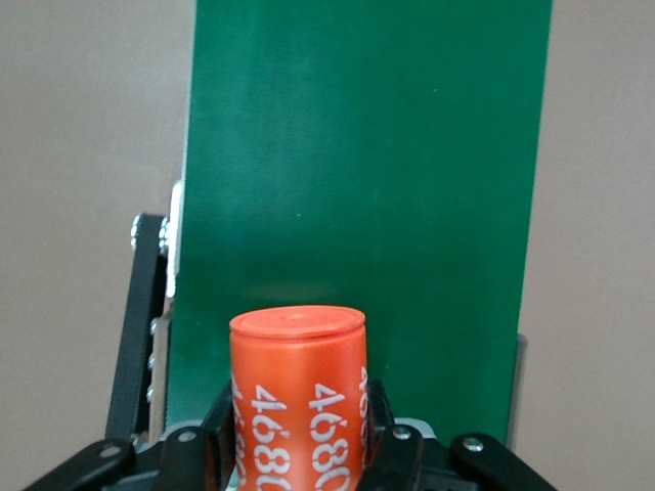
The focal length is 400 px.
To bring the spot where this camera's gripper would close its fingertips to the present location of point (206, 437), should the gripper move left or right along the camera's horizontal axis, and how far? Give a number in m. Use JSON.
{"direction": "left", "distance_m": 0.026}

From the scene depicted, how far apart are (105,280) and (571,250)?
0.28 metres

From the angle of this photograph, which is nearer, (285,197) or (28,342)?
(285,197)

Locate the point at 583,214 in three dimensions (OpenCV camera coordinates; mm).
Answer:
(163, -23, 252)

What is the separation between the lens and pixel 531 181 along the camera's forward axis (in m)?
0.17

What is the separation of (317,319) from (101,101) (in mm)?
179

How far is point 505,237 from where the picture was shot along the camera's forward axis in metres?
0.17

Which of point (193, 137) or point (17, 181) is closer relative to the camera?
point (193, 137)

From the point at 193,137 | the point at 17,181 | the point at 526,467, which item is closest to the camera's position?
the point at 526,467

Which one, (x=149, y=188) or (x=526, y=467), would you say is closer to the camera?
(x=526, y=467)

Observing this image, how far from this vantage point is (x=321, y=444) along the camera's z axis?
0.377 ft

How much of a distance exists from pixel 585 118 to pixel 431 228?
16.4cm

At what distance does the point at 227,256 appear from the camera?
0.16 metres

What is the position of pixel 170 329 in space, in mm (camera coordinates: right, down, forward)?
(-65, 32, 159)

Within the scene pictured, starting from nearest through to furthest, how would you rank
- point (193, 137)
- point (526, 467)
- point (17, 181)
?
1. point (526, 467)
2. point (193, 137)
3. point (17, 181)

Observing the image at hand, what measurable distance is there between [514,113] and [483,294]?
78mm

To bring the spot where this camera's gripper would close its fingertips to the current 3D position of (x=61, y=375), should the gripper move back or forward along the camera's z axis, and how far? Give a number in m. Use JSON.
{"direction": "forward", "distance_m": 0.054}

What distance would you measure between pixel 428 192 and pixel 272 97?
0.241ft

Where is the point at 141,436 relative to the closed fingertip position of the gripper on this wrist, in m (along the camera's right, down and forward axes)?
(-0.070, 0.017, 0.003)

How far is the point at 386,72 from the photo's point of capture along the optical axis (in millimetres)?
160

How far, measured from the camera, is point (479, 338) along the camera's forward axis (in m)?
0.17

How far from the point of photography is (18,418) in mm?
216

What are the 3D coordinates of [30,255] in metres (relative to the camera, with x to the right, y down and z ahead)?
(-0.163, 0.003, 0.213)

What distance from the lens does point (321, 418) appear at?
0.12 m

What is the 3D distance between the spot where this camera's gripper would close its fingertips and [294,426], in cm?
5.2

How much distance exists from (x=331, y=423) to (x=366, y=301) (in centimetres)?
5.9

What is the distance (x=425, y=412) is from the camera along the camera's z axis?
172 millimetres
